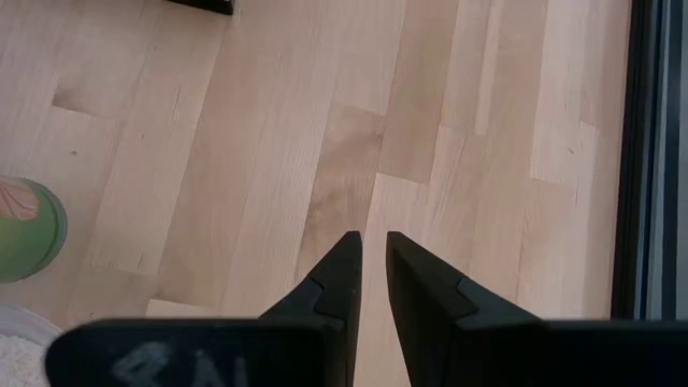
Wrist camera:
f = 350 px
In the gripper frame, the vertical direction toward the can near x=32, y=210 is down.
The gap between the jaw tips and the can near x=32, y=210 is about 213 millimetres.
